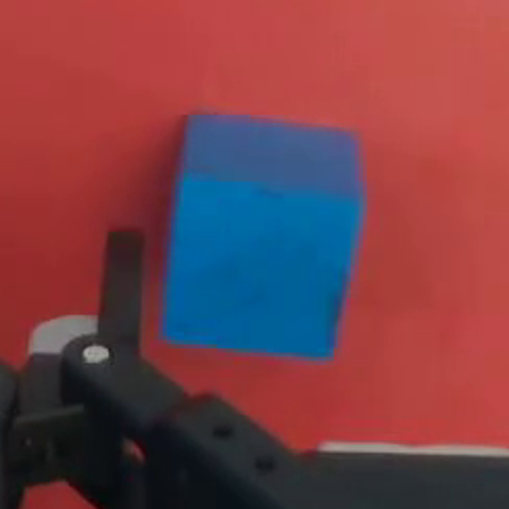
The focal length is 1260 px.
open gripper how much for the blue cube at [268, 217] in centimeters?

4.5 centimetres

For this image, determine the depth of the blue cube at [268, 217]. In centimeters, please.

30.7 centimetres

